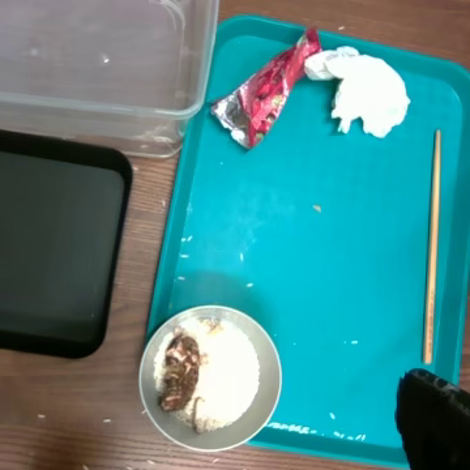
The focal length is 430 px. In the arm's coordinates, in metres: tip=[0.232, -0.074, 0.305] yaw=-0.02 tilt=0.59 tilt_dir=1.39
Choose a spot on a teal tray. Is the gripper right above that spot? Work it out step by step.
Teal tray: at (319, 272)
Spot straight below the gripper: (159, 313)
Gap right in the image ~ 0.156 m
Gap up in the image ~ 0.042 m
Image right, in the arm's axes = (cos(yaw), sin(yaw)) = (cos(-0.02), sin(-0.02)) = (1.000, -0.020)
Image up, in the arm's axes = (-sin(yaw), cos(yaw)) = (0.020, 1.000)
Move = gap right * image right + gap up * image up = 0.156 * (1.000, -0.020) + 0.042 * (0.020, 1.000) = (0.157, 0.039) m
Target = tip + move = (0.232, -0.074) + (0.157, 0.039) = (0.389, -0.035) m
Length of the move = sqrt(0.157**2 + 0.039**2) = 0.162 m
Lined up (within 0.02 m)? 0.162 >= 0.02, so no
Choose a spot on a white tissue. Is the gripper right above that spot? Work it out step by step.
White tissue: at (371, 97)
Spot straight below the gripper: (159, 313)
Gap right in the image ~ 0.197 m
Gap up in the image ~ 0.209 m
Image right, in the arm's axes = (cos(yaw), sin(yaw)) = (cos(-0.02), sin(-0.02)) = (1.000, -0.020)
Image up, in the arm's axes = (-sin(yaw), cos(yaw)) = (0.020, 1.000)
Move = gap right * image right + gap up * image up = 0.197 * (1.000, -0.020) + 0.209 * (0.020, 1.000) = (0.201, 0.205) m
Target = tip + move = (0.232, -0.074) + (0.201, 0.205) = (0.433, 0.131) m
Length of the move = sqrt(0.201**2 + 0.205**2) = 0.287 m
Lined up (within 0.02 m)? 0.287 >= 0.02, so no
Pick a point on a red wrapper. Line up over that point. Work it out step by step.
Red wrapper: at (246, 111)
Spot straight below the gripper: (159, 313)
Gap right in the image ~ 0.077 m
Gap up in the image ~ 0.192 m
Image right, in the arm's axes = (cos(yaw), sin(yaw)) = (cos(-0.02), sin(-0.02)) = (1.000, -0.020)
Image up, in the arm's axes = (-sin(yaw), cos(yaw)) = (0.020, 1.000)
Move = gap right * image right + gap up * image up = 0.077 * (1.000, -0.020) + 0.192 * (0.020, 1.000) = (0.081, 0.190) m
Target = tip + move = (0.232, -0.074) + (0.081, 0.190) = (0.313, 0.116) m
Length of the move = sqrt(0.081**2 + 0.190**2) = 0.207 m
Lined up to begin with (within 0.02 m)? 0.207 >= 0.02, so no
